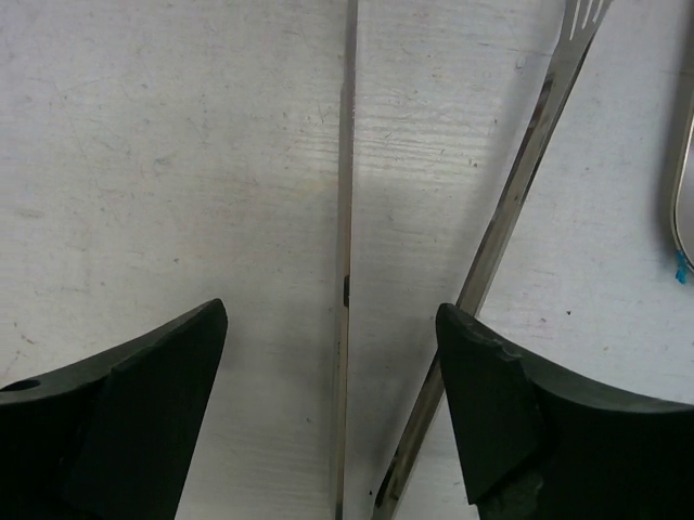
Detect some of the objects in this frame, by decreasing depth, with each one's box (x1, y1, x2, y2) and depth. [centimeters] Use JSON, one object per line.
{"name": "thin metal strip", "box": [330, 0, 358, 520], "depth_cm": 15.9}
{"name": "metal fork", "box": [372, 0, 612, 520], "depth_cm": 15.3}

